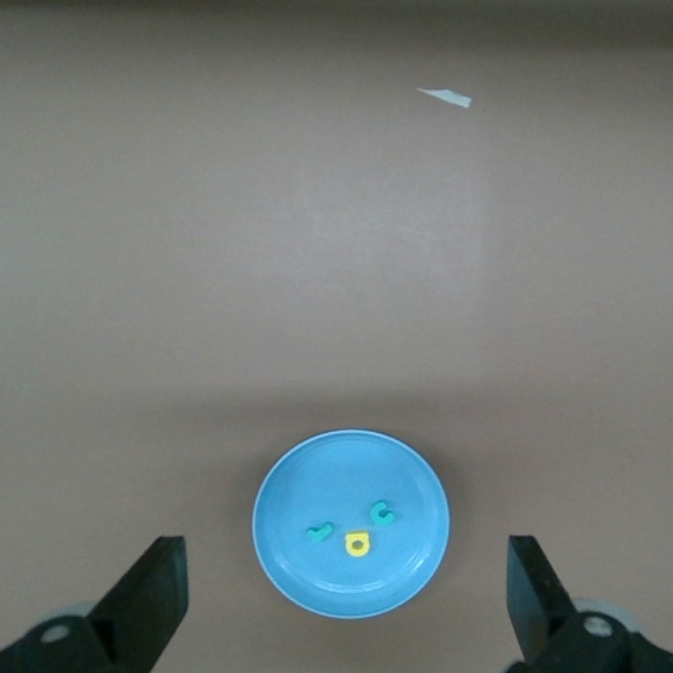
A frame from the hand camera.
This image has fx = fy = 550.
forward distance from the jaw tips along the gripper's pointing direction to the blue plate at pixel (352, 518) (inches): 15.3
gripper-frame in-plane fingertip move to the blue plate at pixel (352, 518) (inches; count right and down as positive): (-0.9, 6.1)
